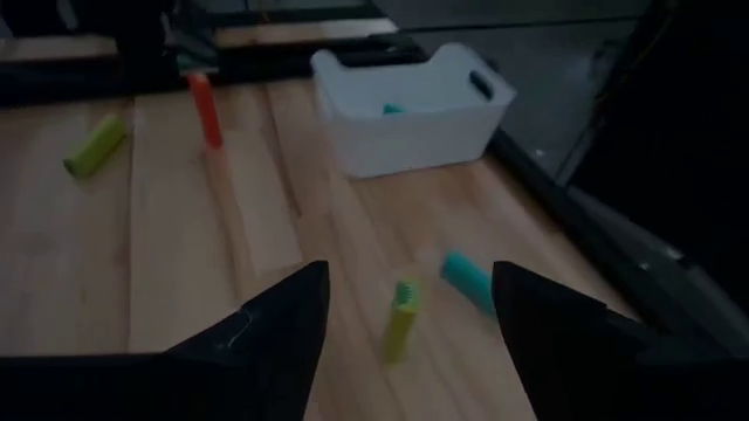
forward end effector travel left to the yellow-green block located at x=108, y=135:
294 mm
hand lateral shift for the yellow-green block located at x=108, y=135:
288 mm left
